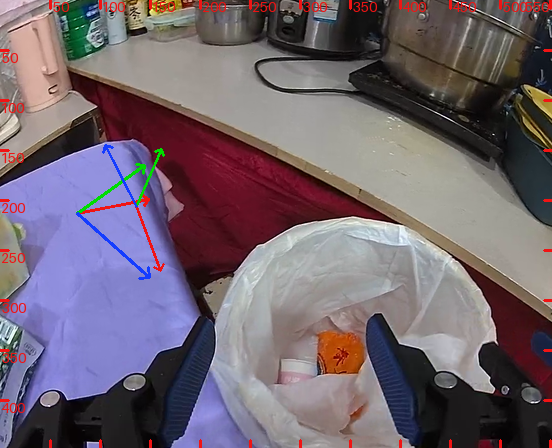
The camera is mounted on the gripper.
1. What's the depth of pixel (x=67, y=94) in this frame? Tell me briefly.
Somewhere near 62.5 cm.
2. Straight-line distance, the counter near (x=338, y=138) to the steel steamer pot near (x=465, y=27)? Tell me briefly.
Straight line: 25.6 cm.
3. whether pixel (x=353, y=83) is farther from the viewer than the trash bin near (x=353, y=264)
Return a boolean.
true
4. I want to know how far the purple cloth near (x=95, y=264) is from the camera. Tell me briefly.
The depth is 29.2 cm.
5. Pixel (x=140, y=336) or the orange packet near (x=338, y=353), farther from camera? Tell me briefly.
The more distant is the orange packet near (x=338, y=353).
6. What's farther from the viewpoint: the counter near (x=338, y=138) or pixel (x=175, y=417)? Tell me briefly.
The farther one is the counter near (x=338, y=138).
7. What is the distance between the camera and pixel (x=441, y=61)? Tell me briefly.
About 36.5 cm.
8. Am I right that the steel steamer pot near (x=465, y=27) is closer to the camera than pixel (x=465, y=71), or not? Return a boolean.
true
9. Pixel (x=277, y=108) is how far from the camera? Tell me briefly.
I'd estimate 44.6 cm.
